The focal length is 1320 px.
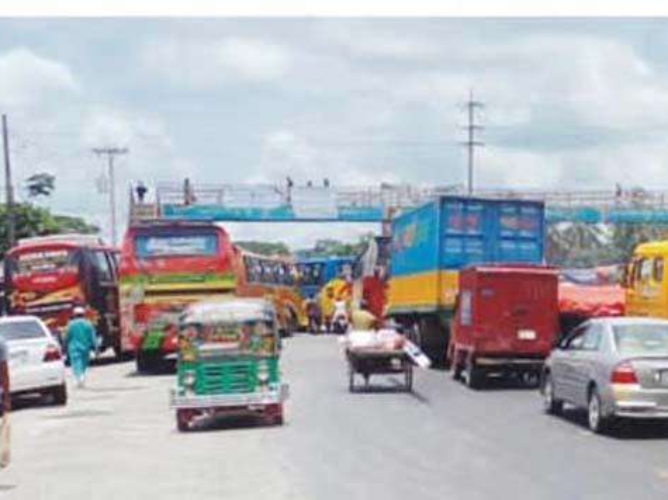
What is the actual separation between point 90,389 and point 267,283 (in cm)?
1802

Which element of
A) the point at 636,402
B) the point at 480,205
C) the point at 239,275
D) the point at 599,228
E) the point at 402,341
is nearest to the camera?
the point at 636,402

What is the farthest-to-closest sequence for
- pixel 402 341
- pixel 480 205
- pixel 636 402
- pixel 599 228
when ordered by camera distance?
pixel 599 228
pixel 480 205
pixel 402 341
pixel 636 402

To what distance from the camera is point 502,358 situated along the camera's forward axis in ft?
74.5

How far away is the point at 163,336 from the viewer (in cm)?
2883

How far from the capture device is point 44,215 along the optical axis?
67.8 m

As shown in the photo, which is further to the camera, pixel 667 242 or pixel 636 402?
pixel 667 242

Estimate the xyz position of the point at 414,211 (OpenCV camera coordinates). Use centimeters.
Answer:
(184, -89, 3023)

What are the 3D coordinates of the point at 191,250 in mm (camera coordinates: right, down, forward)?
(-3130, 16, 29398)

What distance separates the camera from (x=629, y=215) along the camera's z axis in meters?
64.1

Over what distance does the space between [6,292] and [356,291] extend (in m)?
12.5

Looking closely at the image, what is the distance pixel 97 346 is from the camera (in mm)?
34407

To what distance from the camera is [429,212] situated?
91.2 feet

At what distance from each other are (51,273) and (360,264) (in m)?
11.6

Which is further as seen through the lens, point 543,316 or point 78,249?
point 78,249

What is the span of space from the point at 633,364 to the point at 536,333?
7573 mm

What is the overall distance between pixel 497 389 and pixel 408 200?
126 feet

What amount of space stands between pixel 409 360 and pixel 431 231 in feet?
18.1

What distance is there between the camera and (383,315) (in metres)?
36.2

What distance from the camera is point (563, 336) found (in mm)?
24803

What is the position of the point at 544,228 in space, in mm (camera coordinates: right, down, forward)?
(4396, -455, 27382)

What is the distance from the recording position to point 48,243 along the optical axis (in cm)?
3466

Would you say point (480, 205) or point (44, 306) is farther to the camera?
point (44, 306)
